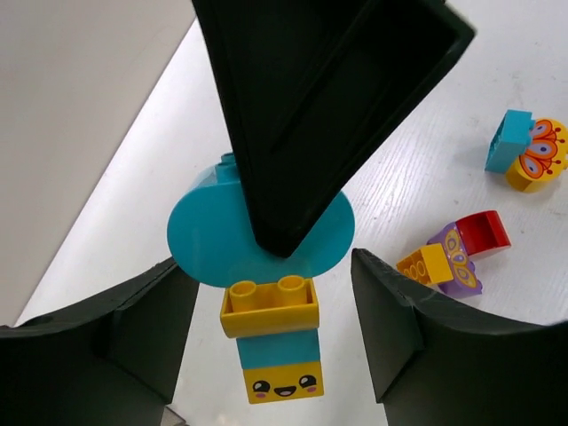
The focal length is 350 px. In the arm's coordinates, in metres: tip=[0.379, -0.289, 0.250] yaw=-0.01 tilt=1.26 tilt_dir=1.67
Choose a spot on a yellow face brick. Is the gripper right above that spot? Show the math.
Yellow face brick: at (296, 381)
Going straight down, the gripper lands at: (272, 255)
Gap right in the picture ~ 0.007 m
Gap up in the picture ~ -0.050 m
Picture right, in the arm's axes = (cos(yaw), sin(yaw)) = (cos(-0.01), sin(-0.01)) = (1.000, -0.010)
Picture up, in the arm's axes = (-sin(yaw), cos(yaw)) = (0.010, 1.000)
Move = gap right * picture right + gap up * picture up = 0.007 * (1.000, -0.010) + (-0.050) * (0.010, 1.000) = (0.007, -0.050) m
New position = tip + move = (0.379, -0.289) + (0.007, -0.050) = (0.386, -0.339) m
Distance to move = sqrt(0.007**2 + (-0.050)**2) = 0.050 m
Lined up (within 0.02 m)? 0.050 >= 0.02, so no
